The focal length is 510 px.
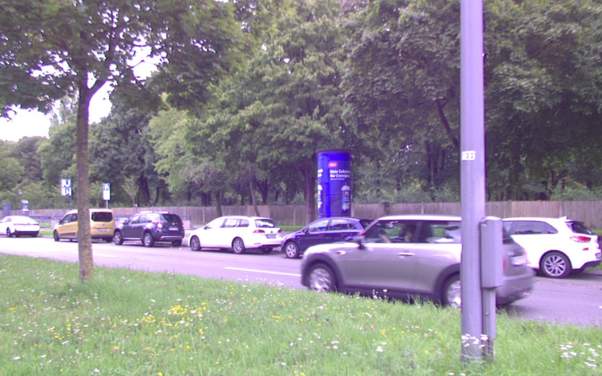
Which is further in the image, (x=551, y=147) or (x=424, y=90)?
(x=551, y=147)

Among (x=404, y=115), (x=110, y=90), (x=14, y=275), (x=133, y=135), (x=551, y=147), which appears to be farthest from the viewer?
(x=133, y=135)

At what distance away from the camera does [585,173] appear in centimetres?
3635

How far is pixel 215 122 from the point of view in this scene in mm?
26004

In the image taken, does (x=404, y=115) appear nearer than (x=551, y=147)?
Yes

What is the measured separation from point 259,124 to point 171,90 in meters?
18.2

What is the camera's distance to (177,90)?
23.6 ft

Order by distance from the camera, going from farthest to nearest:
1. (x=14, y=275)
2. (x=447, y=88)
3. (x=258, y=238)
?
(x=258, y=238) > (x=447, y=88) > (x=14, y=275)

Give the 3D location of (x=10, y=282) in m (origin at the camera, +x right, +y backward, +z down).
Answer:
(-5.20, -9.01, 1.64)

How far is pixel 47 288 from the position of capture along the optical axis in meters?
8.31

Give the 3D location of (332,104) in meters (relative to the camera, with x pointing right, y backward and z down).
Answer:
(1.58, -25.26, -3.99)

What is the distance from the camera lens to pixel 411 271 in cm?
742

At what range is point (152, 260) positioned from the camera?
54.0 ft

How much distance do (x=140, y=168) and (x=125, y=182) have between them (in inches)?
381

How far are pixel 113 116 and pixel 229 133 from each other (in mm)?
46518

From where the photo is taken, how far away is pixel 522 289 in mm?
6398

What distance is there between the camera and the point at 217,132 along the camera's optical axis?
27199mm

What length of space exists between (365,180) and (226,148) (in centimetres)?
3727

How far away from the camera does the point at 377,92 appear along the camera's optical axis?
1489 cm

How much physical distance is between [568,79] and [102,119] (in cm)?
6050

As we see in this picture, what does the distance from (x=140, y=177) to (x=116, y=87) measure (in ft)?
205

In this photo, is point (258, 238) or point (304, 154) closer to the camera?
point (258, 238)

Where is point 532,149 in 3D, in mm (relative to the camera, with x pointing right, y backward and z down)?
(9912, -21826, -1603)
